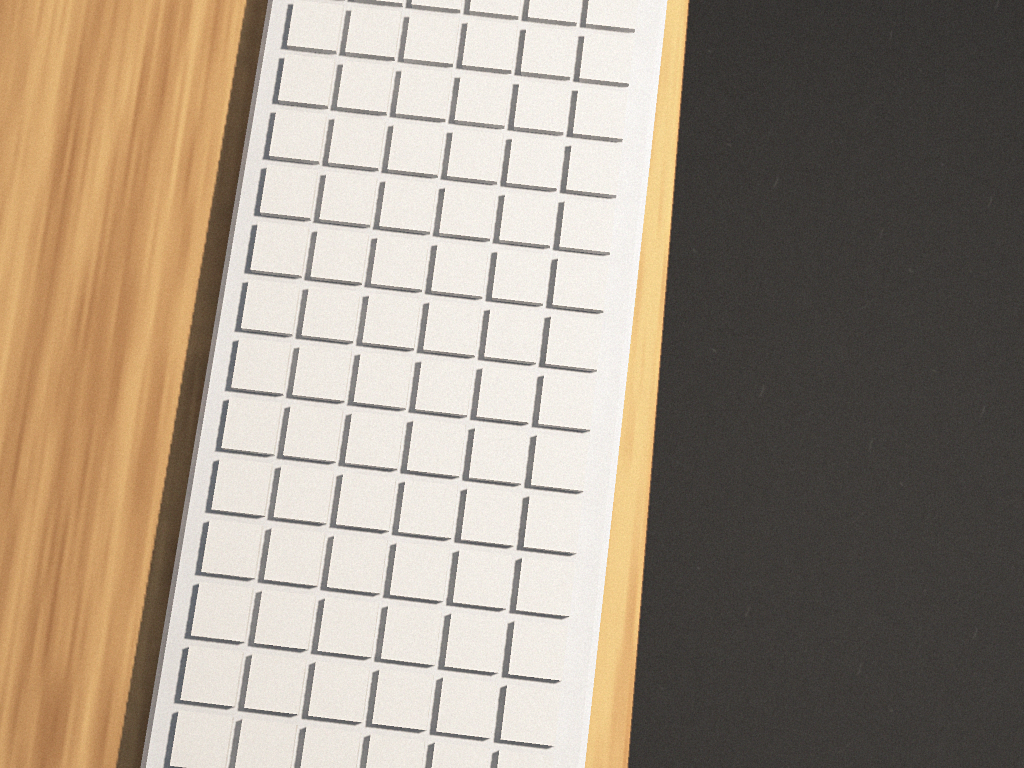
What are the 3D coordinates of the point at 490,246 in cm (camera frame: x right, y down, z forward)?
(-0.7, -4.3, 51.5)

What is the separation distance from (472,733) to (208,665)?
0.08m

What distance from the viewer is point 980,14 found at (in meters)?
1.44

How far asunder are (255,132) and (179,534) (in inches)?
5.14

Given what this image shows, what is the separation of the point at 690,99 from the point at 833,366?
26.5 cm

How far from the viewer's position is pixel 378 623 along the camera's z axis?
48.9cm

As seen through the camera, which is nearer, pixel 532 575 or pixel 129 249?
pixel 532 575

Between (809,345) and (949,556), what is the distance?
207 mm

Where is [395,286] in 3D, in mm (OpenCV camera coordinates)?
(-36, -30, 510)

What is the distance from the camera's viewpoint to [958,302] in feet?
4.53

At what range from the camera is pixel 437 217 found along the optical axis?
51.8cm

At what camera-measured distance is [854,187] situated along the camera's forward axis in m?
1.40

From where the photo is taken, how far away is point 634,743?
130.0 cm

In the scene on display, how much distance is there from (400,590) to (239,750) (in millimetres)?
66

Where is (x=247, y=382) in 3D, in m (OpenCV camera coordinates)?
(-0.081, 0.000, 0.503)

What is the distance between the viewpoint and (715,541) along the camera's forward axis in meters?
1.34

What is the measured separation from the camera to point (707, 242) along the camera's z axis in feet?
4.57

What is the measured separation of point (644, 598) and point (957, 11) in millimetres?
588

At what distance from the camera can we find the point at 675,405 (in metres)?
1.36
